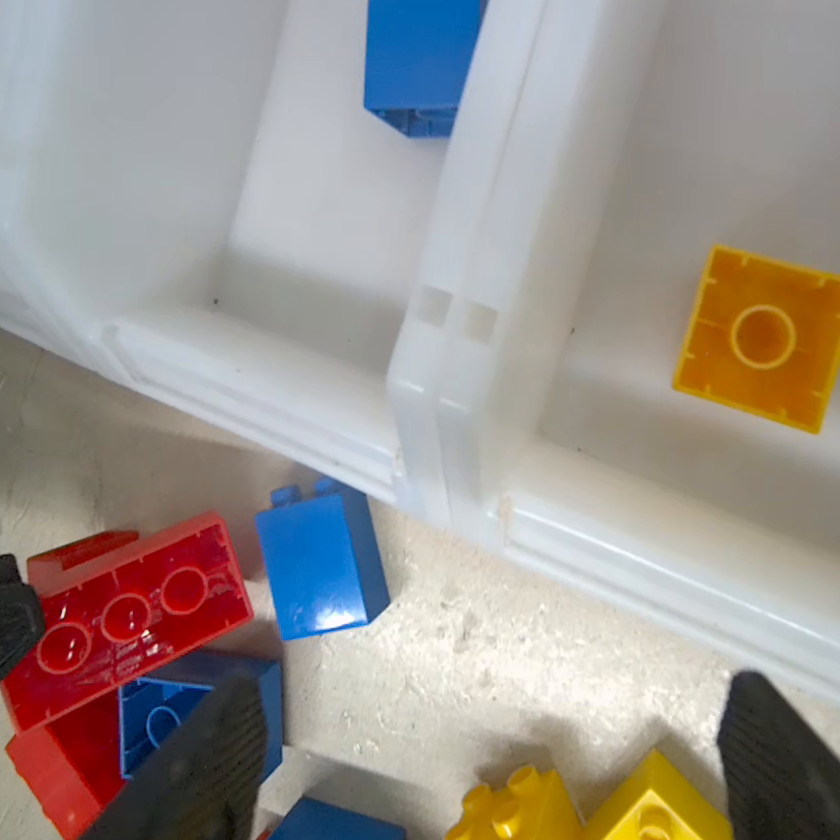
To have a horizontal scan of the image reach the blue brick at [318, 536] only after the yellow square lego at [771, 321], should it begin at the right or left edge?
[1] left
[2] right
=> 2
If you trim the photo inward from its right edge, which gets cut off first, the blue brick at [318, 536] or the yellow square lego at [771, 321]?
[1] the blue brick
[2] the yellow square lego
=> 2
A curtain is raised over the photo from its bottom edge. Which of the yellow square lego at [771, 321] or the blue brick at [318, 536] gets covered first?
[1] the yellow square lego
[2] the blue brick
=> 2
